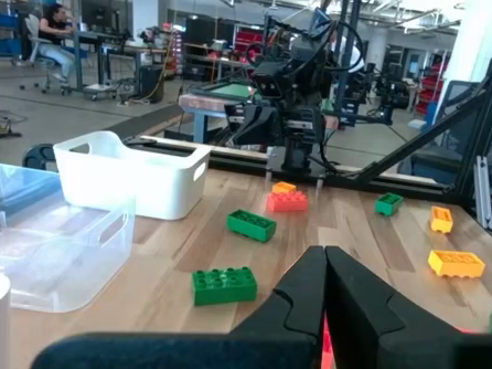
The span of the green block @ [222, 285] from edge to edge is 1.3 inches.
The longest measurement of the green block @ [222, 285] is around 2.5 inches.
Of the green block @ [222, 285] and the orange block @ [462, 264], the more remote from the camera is the orange block.
